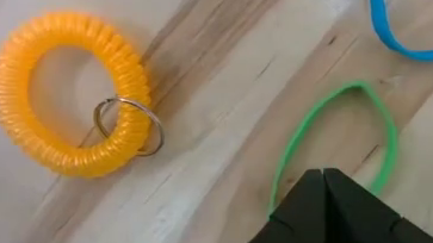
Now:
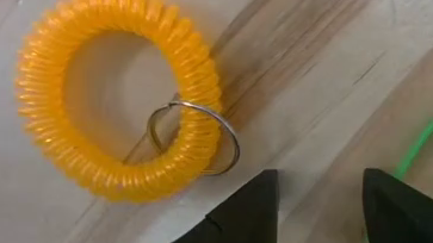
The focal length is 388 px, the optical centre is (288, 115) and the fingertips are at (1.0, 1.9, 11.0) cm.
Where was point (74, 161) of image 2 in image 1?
[37, 146]
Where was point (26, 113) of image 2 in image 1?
out of view
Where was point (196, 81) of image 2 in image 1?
[128, 81]
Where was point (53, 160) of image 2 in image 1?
[20, 145]
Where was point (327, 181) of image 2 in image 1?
[241, 157]
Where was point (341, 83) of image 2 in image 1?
[244, 81]
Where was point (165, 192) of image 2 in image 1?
[109, 168]
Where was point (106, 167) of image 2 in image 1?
[62, 150]
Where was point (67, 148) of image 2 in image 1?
[31, 136]
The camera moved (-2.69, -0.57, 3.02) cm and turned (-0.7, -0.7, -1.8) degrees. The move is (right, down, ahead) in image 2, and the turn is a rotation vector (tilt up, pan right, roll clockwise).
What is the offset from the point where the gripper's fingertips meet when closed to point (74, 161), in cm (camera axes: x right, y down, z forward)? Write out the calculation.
Match in image 1: (37, 146)
Lens distortion: small
Corrected for the turn = (37, 146) rotated by (0.7, 0.7, 1.8) degrees = (43, 133)
Parallax in x = 43 - 74 = -31 px
Pixels from centre = 43 - 288 = -245 px
Depth = (focal length × move right - pixels from centre × move ahead) / parallax = (388 × (-2.69) - (-245) × 3.02) / (-31) = (-1043.72 - (-739.9)) / (-31) = -303.82 / (-31) = 9.8 cm
Right of the camera = (x - centre x) × depth / focal length = (74 - 288) × 9.8 / 388 = -5.4 cm
Down from the camera = (y - centre y) × depth / focal length = (161 - 115) × 9.8 / 388 = 1.2 cm
Offset = (right, down, depth) - fingertips = (-5.4, 1.2, 9.8) - (1.0, 1.9, 11.0) = (-6.4, -0.7, -1.2) cm
Between the fingers? no
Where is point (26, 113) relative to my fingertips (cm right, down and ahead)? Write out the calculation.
Match in image 1: out of view, so can't triangulate
Depth ≈ 9.4 cm
Right of the camera = (x - centre x) × depth / focal length = (26 - 288) × 9.4 / 388 = -6.3 cm
Down from the camera = (y - centre y) × depth / focal length = (113 - 115) × 9.4 / 388 = 0.0 cm
Offset = (right, down, depth) - fingertips = (-6.3, 0.0, 9.4) - (1.0, 1.9, 11.0) = (-7.3, -1.9, -1.6) cm
Between the fingers? no
